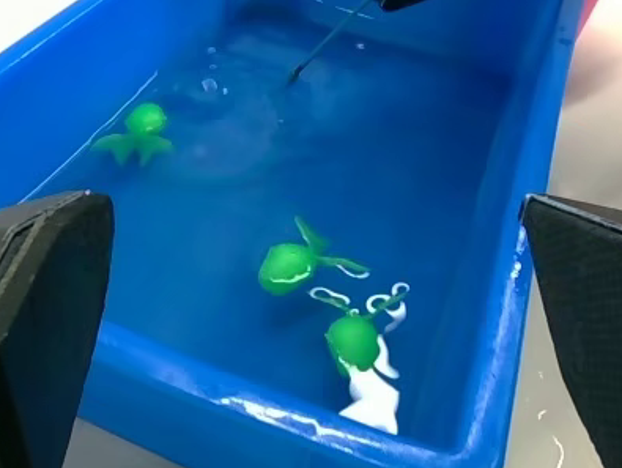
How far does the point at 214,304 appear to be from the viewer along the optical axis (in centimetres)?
21.6

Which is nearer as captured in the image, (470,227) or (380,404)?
(380,404)

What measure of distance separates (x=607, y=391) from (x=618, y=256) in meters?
0.017

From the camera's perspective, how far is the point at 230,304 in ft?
0.709

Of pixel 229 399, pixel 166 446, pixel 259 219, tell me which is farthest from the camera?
pixel 259 219

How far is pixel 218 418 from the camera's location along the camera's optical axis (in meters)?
0.141

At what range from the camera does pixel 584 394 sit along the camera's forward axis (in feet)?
0.272

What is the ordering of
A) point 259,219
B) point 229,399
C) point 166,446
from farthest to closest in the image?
point 259,219, point 166,446, point 229,399

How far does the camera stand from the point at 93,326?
0.088 m

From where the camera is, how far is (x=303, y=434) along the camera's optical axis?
126 mm

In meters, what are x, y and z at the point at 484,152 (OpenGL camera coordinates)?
(0.081, 0.038, -0.296)

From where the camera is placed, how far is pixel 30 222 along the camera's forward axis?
72mm

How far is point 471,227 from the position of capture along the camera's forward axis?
0.249 metres

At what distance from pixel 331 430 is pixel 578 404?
5.6cm

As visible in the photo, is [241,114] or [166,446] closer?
[166,446]

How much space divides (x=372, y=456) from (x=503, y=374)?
38 millimetres

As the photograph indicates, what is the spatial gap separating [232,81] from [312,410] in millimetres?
224

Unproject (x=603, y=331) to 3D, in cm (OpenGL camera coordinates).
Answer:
(3.6, -1.2, -7.8)

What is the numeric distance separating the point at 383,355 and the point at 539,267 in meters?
0.112

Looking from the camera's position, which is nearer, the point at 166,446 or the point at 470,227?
the point at 166,446

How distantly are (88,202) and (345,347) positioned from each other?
12.5 centimetres

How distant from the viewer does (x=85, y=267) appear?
8.3 cm

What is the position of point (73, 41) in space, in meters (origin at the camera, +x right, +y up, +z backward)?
(-0.091, 0.074, -0.234)
